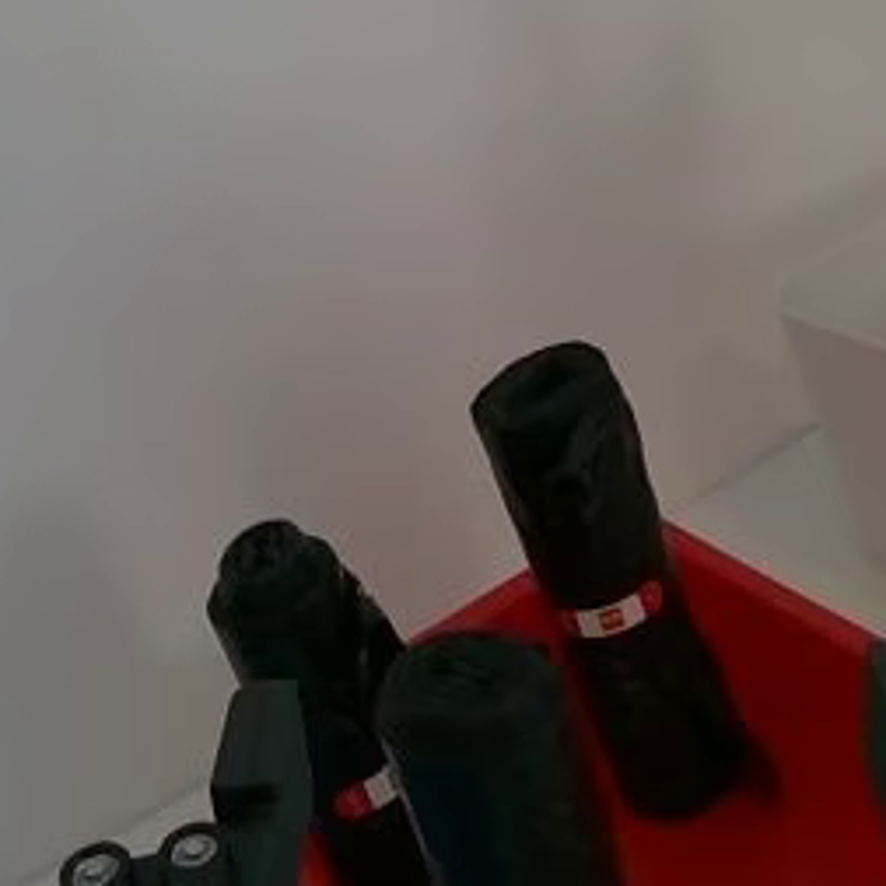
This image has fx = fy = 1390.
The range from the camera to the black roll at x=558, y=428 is 39.1 centimeters.
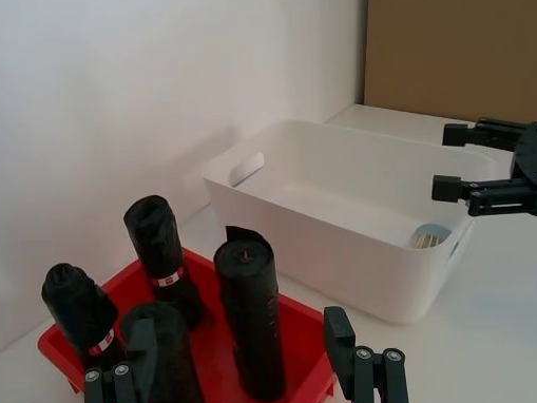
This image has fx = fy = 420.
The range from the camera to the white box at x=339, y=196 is 61.8 centimeters.
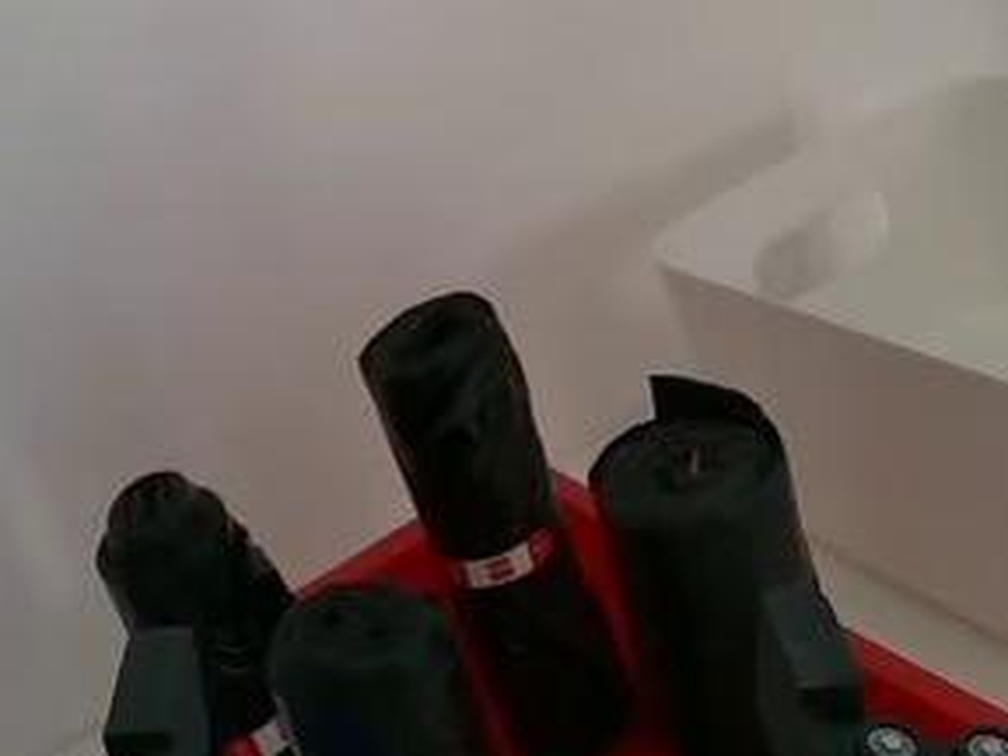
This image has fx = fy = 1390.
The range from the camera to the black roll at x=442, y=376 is 39.1 centimeters.
